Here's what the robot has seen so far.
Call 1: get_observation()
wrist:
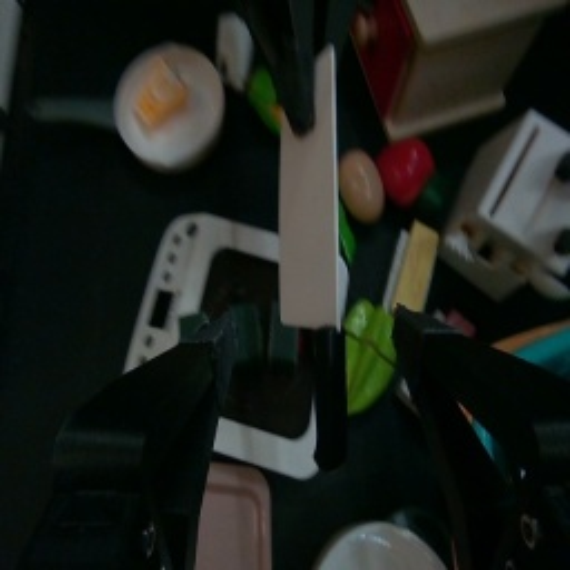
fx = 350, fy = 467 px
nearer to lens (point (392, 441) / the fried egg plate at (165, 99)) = Point (392, 441)
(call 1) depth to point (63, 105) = 369 mm
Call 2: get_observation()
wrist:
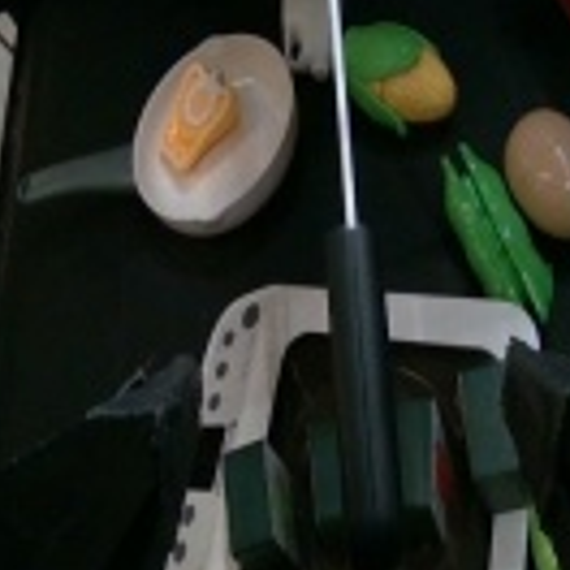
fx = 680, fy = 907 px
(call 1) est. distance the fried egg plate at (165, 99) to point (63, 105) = 108 mm
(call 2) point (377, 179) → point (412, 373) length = 117 mm
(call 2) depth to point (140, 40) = 560 mm
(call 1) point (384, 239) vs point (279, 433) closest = Point (279, 433)
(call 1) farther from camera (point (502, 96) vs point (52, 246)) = Point (502, 96)
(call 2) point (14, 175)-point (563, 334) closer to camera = Point (563, 334)
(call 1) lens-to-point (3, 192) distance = 366 mm
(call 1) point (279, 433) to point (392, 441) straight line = 107 mm
